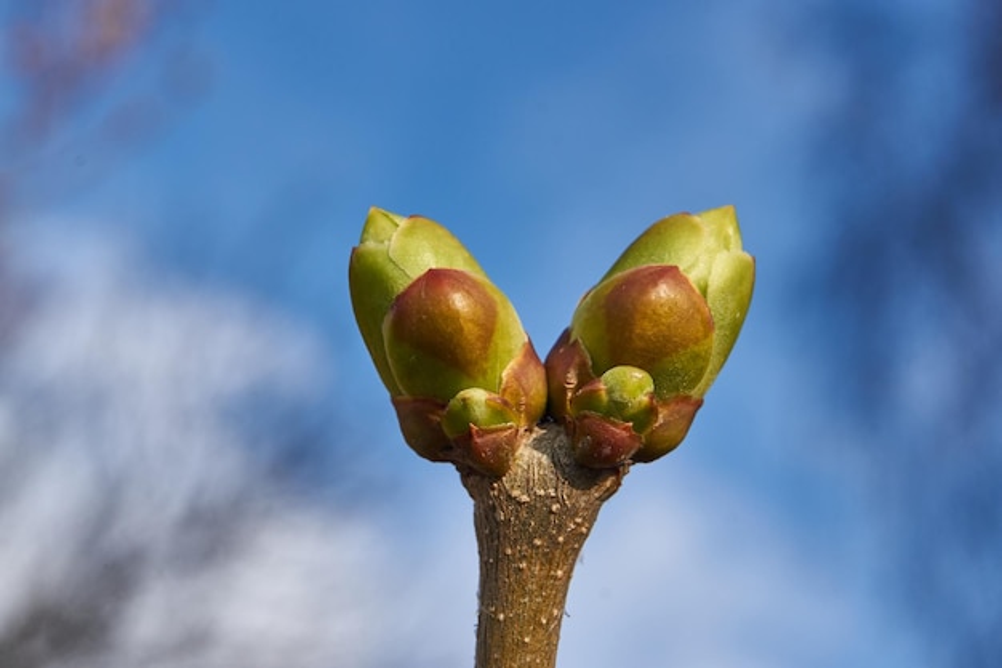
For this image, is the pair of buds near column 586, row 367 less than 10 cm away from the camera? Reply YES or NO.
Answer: YES
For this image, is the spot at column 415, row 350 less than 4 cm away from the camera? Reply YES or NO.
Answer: NO
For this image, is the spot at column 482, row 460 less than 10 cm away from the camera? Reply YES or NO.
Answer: YES
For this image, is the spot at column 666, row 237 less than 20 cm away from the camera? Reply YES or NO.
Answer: YES
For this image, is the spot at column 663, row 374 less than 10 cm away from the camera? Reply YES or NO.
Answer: YES
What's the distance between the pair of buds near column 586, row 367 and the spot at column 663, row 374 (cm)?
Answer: approx 0.3 cm
